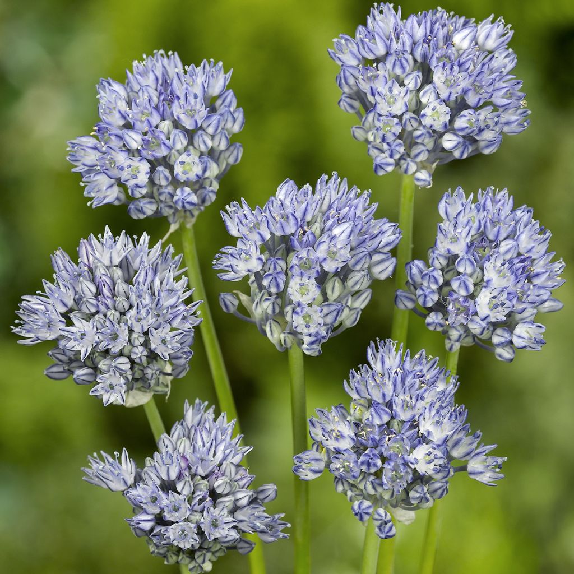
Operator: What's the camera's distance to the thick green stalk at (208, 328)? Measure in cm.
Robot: That's 25.7 cm.
